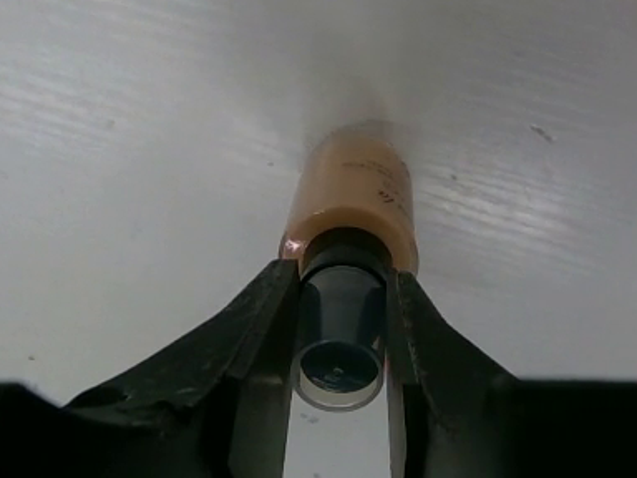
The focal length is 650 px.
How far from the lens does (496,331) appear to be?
26.9 cm

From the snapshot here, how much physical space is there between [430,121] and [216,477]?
16.7 centimetres

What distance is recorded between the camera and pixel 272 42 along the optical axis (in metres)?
0.20

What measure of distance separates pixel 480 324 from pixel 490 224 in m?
0.05

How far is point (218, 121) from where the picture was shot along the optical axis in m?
0.22

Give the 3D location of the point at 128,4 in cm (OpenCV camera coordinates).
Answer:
(-5.7, -7.1, 19.7)

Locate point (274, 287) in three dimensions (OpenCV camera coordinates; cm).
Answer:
(-0.8, 0.9, 12.6)

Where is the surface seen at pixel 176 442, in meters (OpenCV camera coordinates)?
(-0.012, 0.017, 0.057)

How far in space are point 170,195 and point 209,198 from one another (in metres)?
0.01

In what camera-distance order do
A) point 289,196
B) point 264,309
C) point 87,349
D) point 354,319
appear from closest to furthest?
point 264,309 → point 354,319 → point 289,196 → point 87,349

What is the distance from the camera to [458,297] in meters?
0.26

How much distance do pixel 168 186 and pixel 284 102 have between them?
5.2 cm

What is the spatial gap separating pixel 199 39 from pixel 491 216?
120mm

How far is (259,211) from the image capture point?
0.24m

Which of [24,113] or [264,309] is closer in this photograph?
[264,309]

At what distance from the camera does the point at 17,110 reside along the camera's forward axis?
0.708ft

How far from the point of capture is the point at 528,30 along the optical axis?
20.1cm

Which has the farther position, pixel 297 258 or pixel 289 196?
pixel 289 196

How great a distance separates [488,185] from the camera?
0.760 feet

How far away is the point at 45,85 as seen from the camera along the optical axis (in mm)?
211

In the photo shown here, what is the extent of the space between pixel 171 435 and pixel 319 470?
0.28 m

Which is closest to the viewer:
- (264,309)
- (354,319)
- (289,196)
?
(264,309)

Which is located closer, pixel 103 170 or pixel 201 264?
pixel 103 170
